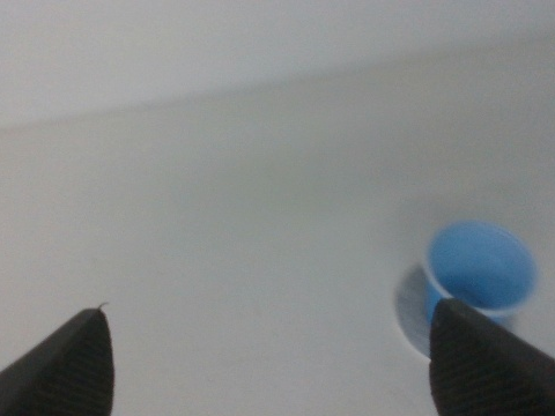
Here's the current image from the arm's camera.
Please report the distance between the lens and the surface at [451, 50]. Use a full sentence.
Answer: The camera is separated from the surface at [451, 50] by 60.4 cm.
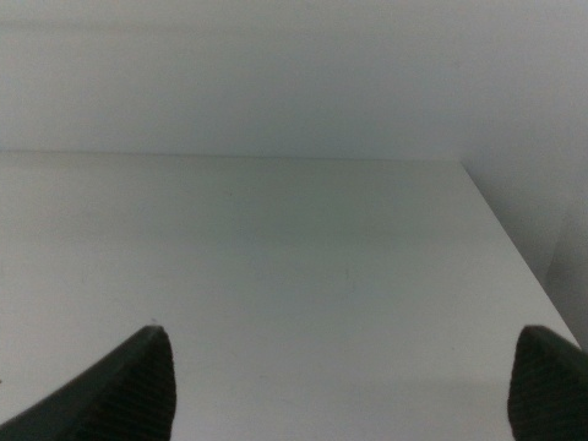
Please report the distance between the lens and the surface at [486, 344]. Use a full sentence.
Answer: The camera is separated from the surface at [486, 344] by 37.5 cm.
